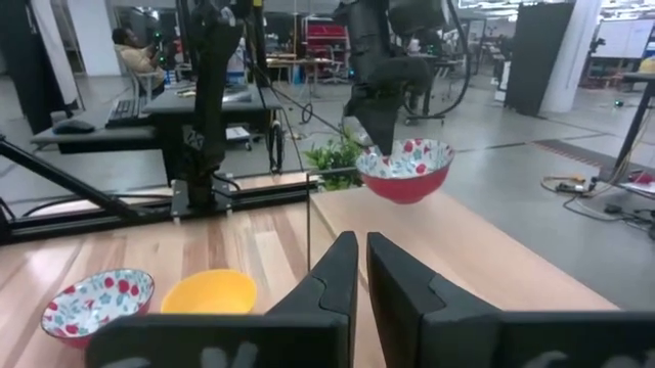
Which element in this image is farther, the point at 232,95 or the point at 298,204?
the point at 232,95

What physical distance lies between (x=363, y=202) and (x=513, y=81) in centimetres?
612.0

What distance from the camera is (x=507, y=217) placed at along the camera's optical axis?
2542 millimetres

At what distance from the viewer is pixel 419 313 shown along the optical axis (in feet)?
0.20

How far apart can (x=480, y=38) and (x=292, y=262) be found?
6114mm

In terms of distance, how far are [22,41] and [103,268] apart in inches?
151.66

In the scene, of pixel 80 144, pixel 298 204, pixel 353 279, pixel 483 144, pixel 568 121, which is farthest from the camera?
pixel 568 121

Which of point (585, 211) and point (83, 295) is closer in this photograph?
point (83, 295)

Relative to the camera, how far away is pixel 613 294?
70.10 inches

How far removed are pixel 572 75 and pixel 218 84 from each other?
599.9 cm

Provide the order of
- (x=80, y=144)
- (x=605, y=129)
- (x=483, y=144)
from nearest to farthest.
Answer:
(x=80, y=144), (x=483, y=144), (x=605, y=129)

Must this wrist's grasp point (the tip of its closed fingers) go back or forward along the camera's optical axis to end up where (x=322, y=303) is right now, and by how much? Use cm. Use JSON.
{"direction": "back", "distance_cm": 4.7}

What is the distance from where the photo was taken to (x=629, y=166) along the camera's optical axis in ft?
9.67

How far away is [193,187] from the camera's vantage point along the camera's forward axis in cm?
69.2

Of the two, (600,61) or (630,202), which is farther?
(600,61)

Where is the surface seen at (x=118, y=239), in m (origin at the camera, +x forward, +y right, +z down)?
(0.627, -0.401, 0.101)

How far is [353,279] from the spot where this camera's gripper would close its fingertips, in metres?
0.04

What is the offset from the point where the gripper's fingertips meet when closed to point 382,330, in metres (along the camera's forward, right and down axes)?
(-0.023, 0.003, 0.019)

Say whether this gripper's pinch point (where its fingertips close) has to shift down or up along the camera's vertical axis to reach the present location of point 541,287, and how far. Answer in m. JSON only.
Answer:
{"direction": "down", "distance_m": 0.078}

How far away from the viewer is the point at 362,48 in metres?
0.44

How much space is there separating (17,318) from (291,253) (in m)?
0.39

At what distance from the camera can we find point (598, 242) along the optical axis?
222.9 cm

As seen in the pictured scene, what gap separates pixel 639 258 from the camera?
2.08m

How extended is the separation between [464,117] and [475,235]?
5508mm

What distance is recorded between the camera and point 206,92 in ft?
1.93

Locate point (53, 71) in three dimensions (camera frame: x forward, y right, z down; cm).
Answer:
(322.9, -269.8, -112.9)

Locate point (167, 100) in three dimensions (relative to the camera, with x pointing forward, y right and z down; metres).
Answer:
(1.136, -0.555, -0.294)
